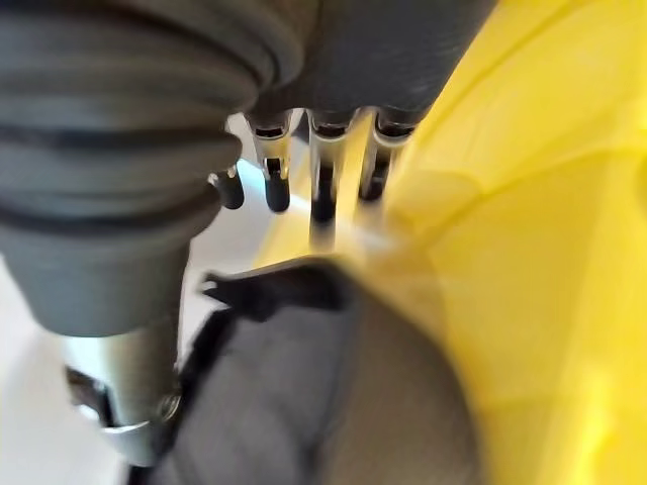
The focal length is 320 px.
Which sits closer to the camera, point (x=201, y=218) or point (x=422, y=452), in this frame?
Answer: point (x=201, y=218)
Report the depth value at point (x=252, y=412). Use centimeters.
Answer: 12.4cm
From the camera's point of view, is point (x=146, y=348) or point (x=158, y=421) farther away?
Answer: point (x=158, y=421)
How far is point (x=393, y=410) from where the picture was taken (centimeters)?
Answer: 11.9cm
